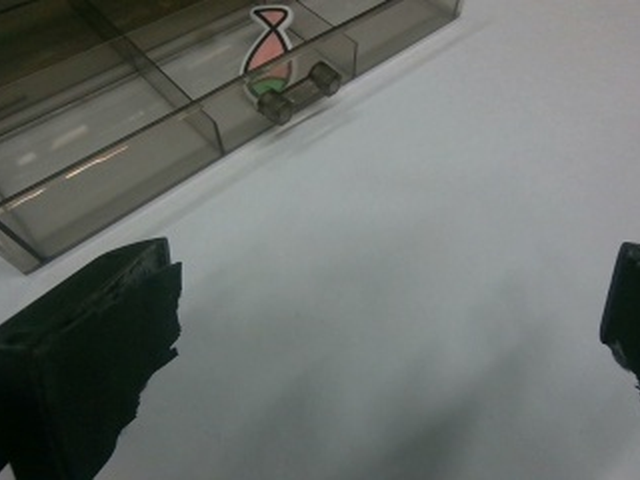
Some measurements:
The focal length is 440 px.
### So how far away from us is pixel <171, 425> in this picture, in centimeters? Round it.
12

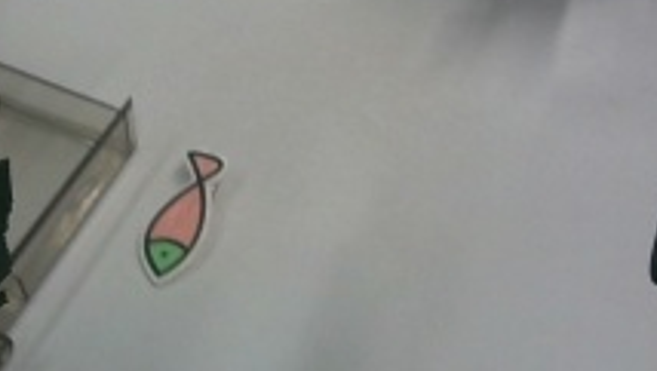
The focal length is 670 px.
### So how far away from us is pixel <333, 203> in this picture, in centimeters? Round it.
27

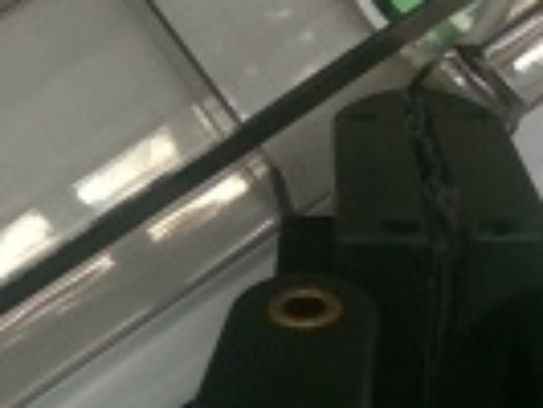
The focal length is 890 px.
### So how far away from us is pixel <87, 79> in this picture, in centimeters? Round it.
13

